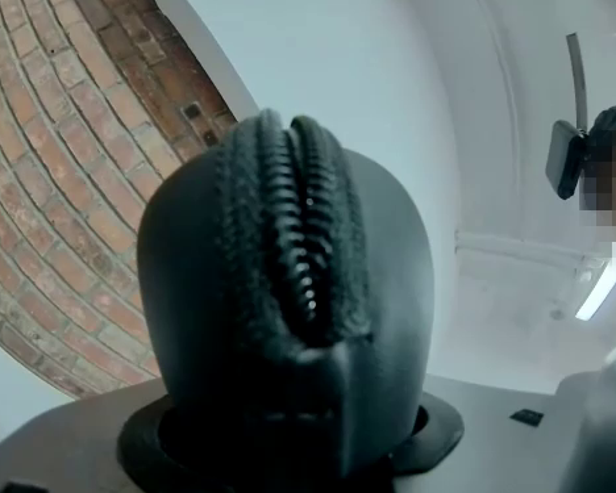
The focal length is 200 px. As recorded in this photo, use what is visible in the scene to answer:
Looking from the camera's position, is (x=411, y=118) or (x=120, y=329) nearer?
(x=120, y=329)

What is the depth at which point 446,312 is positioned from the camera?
73.98 inches

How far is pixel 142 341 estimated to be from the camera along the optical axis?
0.333 metres

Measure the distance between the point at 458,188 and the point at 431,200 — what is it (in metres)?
0.867

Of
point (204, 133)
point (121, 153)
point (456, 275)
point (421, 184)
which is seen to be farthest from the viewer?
point (456, 275)

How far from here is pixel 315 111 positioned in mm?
409

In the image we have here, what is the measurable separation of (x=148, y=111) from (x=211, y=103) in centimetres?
14.3

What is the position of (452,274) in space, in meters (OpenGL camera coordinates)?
(1.385, -0.236, -1.699)

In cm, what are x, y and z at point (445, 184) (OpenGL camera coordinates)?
(89.7, 41.7, -116.9)

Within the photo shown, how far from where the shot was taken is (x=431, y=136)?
92.5cm

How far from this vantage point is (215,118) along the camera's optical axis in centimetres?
39.9

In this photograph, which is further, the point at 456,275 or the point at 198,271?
the point at 456,275

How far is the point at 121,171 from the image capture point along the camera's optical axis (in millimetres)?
289

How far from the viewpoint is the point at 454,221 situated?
4.883 feet

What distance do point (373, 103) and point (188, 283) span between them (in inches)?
28.12

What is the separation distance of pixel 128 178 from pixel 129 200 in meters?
0.045

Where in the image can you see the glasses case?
(287,326)

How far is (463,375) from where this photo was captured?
1944 mm
